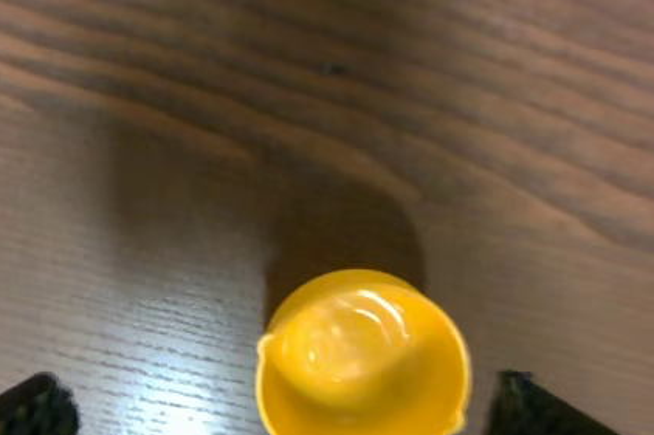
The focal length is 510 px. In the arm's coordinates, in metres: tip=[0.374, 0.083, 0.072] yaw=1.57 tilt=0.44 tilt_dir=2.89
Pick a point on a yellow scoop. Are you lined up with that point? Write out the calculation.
Yellow scoop: pixel (363, 384)
Going straight down, the gripper lands at: (260, 334)
Gap right in the image ≈ 0.038 m
Gap up in the image ≈ -0.025 m
Image right, in the arm's axes = (cos(yaw), sin(yaw)) = (cos(1.57), sin(1.57)) = (0.001, 1.000)
Image up, in the arm's axes = (-sin(yaw), cos(yaw)) = (-1.000, 0.001)
Move = gap right × image right + gap up × image up = 0.038 × (0.001, 1.000) + (-0.025) × (-1.000, 0.001) = (0.025, 0.038) m
Goal = tip + move = (0.374, 0.083) + (0.025, 0.038) = (0.399, 0.121) m
Distance to move = √(0.025² + 0.038²) = 0.045 m
Lined up (within 0.02 m)? 0.045 ≥ 0.02, so no
